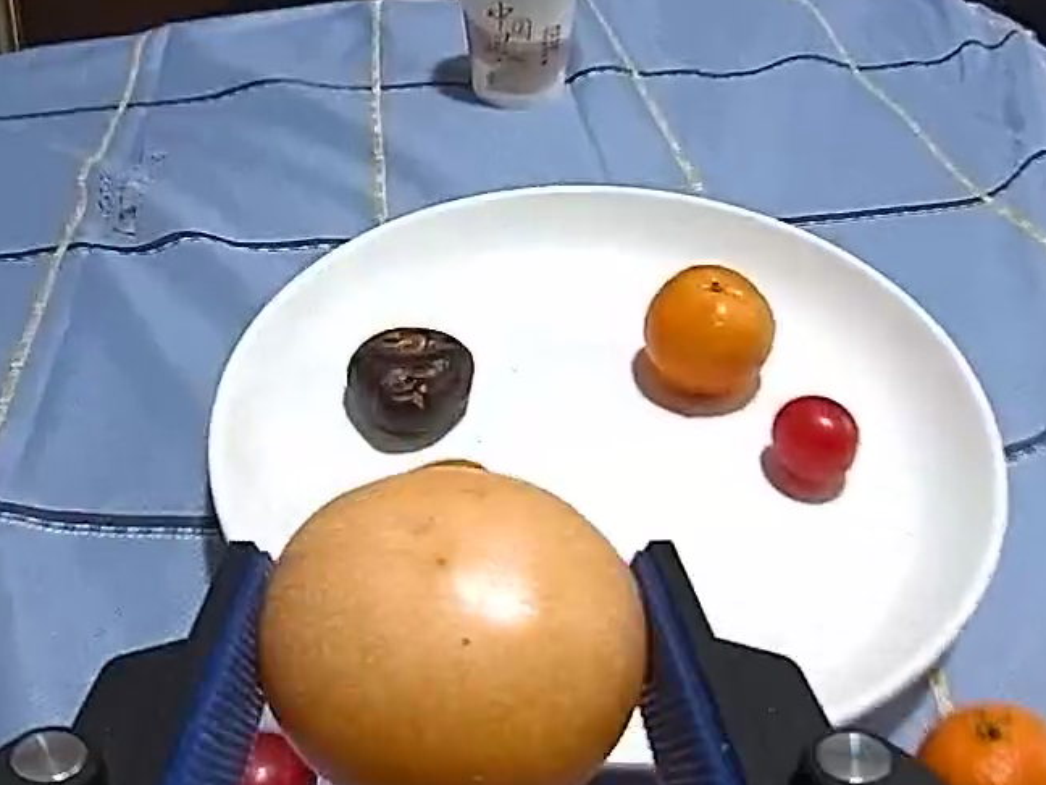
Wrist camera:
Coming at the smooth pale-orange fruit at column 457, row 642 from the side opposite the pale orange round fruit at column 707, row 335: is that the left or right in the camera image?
left
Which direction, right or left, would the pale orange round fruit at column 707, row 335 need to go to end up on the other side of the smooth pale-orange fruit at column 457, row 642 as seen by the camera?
left
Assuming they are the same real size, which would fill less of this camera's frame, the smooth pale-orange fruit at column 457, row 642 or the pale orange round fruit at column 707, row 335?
the pale orange round fruit
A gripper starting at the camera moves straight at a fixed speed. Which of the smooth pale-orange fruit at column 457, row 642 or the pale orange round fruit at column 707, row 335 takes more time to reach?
the pale orange round fruit
